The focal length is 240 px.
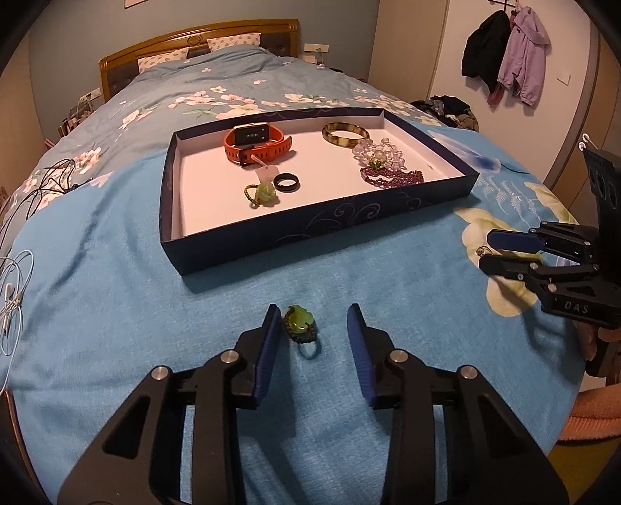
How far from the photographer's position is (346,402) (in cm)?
10.1

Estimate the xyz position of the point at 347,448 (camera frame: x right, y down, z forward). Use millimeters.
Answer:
(17, 95, 85)

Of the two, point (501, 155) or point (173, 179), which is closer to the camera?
point (173, 179)

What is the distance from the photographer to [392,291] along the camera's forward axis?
14.5 centimetres

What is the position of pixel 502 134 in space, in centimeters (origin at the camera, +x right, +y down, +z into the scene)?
(126.9, -78.1, 107.4)

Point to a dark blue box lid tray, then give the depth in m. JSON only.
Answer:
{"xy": [318, 227], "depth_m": 0.162}

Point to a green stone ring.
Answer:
(300,324)

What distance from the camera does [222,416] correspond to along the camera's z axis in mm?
50

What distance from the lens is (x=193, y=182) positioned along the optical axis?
202 millimetres

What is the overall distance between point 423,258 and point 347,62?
2648mm

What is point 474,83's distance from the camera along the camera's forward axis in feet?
3.54

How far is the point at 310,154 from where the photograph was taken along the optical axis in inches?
9.59

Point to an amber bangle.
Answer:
[345, 134]

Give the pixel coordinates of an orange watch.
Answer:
(256, 142)

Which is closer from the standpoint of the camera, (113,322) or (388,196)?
(113,322)

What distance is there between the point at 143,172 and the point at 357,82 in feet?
3.83

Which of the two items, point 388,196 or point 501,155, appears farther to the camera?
point 501,155

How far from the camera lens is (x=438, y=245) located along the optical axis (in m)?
0.17

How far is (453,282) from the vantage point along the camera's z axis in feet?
0.50

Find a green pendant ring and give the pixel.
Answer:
(262, 194)

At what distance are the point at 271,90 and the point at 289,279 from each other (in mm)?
911

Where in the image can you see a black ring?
(286, 181)

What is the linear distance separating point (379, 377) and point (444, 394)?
0.02m
